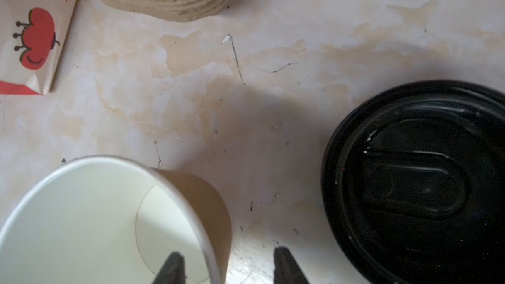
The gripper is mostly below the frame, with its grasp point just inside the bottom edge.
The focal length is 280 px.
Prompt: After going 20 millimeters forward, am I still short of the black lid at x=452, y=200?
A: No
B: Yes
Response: B

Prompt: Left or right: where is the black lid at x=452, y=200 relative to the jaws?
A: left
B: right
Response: B

